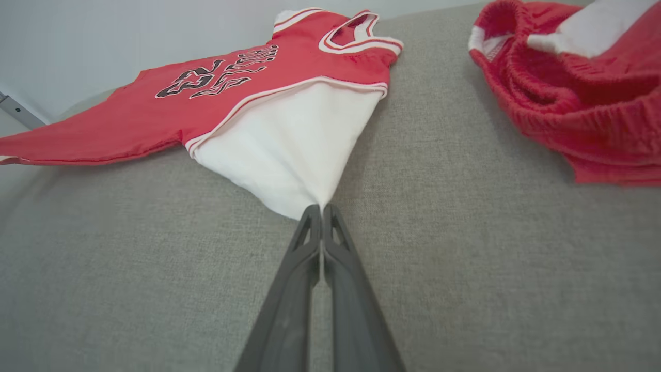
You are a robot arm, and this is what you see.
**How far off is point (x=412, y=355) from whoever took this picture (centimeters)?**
Roughly 10.2 centimeters from the viewpoint.

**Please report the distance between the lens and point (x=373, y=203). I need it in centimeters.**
14.0 centimeters.

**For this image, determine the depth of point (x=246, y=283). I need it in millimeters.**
Maybe 134 millimeters.

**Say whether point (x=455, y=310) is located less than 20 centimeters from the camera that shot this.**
yes

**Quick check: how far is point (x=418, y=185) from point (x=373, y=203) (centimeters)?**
Around 2.7 centimeters, point to point.

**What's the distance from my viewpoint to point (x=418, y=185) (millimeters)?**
Point (x=418, y=185) sits about 139 millimeters away.

